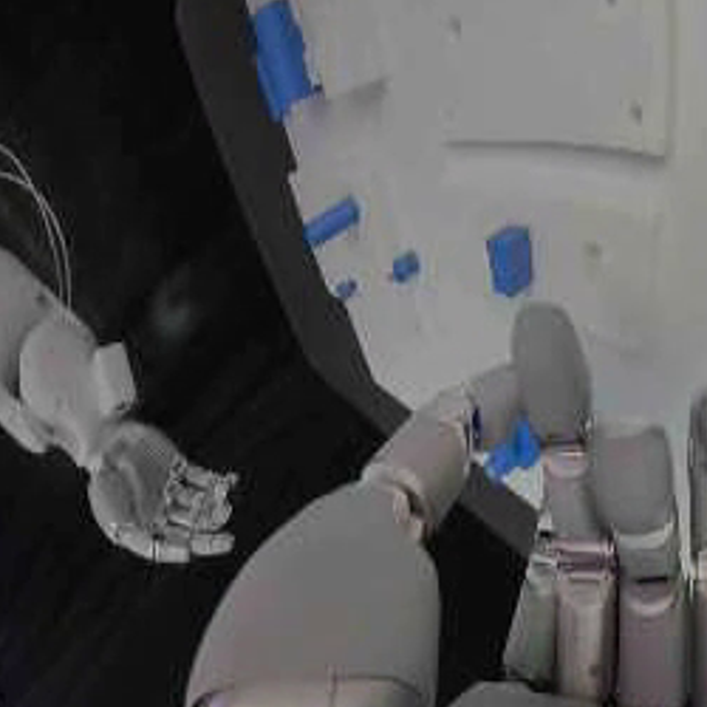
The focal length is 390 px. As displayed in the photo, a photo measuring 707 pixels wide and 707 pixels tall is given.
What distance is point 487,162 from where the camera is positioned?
6.57 inches

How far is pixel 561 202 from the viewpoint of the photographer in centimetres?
13.3

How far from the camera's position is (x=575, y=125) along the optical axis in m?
0.116

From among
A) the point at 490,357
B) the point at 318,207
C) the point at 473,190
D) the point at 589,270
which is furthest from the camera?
the point at 318,207

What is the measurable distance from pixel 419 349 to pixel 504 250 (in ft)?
0.541

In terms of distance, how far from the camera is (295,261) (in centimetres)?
52.3

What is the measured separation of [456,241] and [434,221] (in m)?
0.019

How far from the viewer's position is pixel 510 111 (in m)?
0.138

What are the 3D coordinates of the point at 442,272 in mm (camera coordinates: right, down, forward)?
(52, -40, 236)

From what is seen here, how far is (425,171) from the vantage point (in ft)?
0.681

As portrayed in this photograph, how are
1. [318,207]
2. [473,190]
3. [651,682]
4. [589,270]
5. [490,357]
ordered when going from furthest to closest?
1. [318,207]
2. [490,357]
3. [473,190]
4. [589,270]
5. [651,682]

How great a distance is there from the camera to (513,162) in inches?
6.07

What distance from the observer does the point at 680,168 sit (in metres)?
0.090

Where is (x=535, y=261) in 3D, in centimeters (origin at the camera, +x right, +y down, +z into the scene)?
(7.7, -3.5, 15.9)

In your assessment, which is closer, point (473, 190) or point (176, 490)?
point (473, 190)

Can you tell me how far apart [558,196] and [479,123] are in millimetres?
45

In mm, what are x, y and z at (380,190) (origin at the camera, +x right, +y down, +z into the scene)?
(13, -83, 250)

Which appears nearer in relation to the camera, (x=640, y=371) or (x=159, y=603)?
(x=640, y=371)

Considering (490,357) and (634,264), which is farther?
(490,357)

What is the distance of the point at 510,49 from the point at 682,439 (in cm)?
15.1

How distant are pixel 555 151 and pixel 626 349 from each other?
0.072 meters

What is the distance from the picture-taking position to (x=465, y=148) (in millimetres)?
174

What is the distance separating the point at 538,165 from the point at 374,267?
0.160m
